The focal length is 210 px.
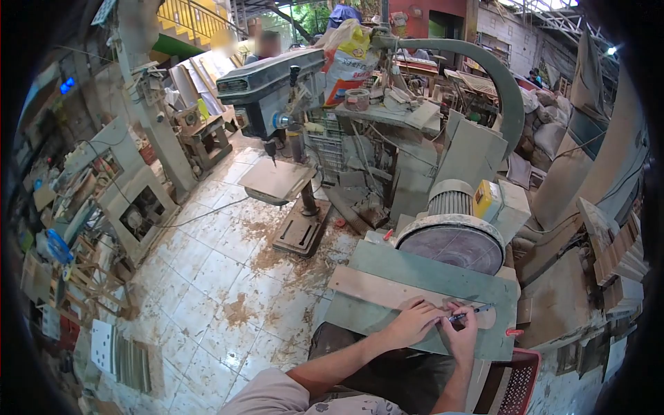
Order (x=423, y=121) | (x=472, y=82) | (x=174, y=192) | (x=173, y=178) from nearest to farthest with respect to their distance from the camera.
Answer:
1. (x=423, y=121)
2. (x=472, y=82)
3. (x=173, y=178)
4. (x=174, y=192)

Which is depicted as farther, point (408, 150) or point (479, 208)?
point (408, 150)

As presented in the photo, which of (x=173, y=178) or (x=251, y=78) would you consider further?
(x=173, y=178)

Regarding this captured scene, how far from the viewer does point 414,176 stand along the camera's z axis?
1.13 m

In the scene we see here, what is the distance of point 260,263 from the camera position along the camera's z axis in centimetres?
120.4

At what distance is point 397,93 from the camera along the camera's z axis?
2.990 feet

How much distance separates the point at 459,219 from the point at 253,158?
1.98 m

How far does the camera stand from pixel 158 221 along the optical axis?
4.493ft

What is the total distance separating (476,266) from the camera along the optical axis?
18.03 inches

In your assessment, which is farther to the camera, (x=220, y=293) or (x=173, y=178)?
(x=173, y=178)

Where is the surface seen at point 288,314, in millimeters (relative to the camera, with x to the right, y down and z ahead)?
(-232, 527, 994)

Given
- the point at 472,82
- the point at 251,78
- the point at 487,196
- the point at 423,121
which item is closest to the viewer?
the point at 487,196

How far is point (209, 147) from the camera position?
2007 mm

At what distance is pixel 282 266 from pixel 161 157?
158.7 cm

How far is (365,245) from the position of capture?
0.55 meters

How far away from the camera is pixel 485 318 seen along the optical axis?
0.38 meters

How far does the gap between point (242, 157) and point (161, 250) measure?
1217 mm

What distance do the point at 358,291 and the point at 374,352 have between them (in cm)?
15.2

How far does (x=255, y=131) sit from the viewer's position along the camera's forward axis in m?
0.67

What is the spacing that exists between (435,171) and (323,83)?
760mm

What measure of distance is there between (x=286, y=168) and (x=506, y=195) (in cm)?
86.8

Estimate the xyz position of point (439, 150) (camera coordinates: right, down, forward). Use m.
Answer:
(0.598, -0.348, 1.053)

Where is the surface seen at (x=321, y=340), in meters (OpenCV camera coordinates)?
(-0.038, 0.406, 0.584)
